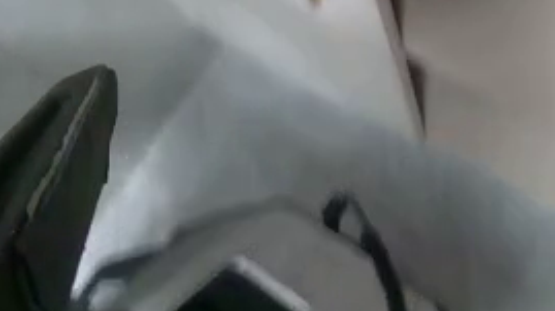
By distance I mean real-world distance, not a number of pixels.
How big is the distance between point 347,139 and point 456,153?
0.676ft

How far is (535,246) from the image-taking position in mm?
927

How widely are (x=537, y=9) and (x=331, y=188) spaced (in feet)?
1.634

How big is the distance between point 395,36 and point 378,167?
0.426 metres

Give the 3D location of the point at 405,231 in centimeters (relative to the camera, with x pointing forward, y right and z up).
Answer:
(100.4, 19.2, -11.2)

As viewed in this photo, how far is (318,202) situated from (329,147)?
8.9 centimetres

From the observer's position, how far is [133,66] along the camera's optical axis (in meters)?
1.008

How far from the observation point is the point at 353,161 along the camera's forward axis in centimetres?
105.3

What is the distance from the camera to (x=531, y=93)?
2.009 feet

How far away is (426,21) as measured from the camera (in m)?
0.670

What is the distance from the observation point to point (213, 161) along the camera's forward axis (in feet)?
3.777

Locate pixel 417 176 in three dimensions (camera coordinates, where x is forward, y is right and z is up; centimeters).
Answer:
(101.1, 21.4, -3.0)

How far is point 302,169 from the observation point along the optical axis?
1084 millimetres

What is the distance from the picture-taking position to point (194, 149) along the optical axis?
1169 millimetres

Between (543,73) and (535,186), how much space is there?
0.279 m

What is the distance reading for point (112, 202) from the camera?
1.224 m

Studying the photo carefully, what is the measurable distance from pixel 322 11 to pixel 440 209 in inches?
18.20

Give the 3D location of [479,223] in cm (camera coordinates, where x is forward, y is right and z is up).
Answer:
(96.3, 29.2, -9.7)
